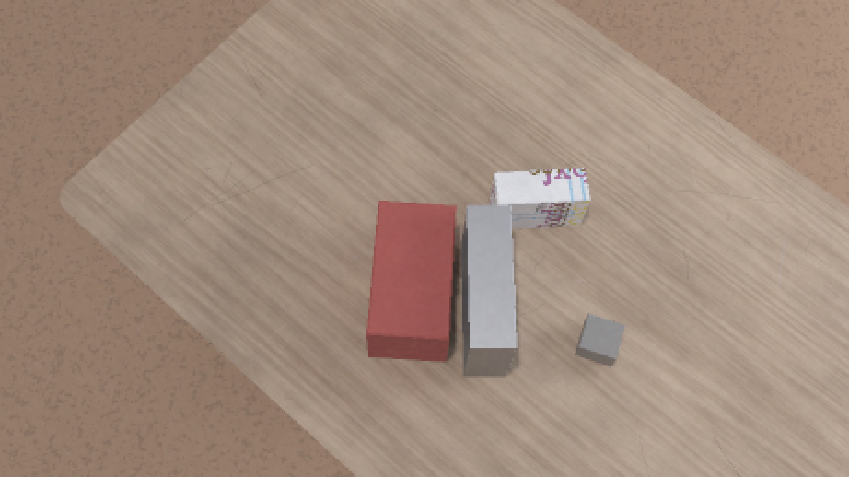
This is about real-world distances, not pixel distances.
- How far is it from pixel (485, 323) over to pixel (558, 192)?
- roughly 10.2 cm
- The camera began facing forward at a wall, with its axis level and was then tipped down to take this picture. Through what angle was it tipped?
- roughly 69°
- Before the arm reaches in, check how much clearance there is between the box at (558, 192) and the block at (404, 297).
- roughly 2.5 cm
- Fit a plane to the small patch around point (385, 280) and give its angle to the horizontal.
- roughly 0°
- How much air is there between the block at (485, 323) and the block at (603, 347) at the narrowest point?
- roughly 4.1 cm
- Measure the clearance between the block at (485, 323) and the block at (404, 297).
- roughly 0.6 cm
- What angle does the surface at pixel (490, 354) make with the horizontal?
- roughly 88°
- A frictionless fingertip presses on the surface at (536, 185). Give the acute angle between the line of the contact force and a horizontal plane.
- roughly 90°
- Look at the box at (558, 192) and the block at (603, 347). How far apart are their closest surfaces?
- roughly 6.2 cm
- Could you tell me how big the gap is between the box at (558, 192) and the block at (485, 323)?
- roughly 0.9 cm
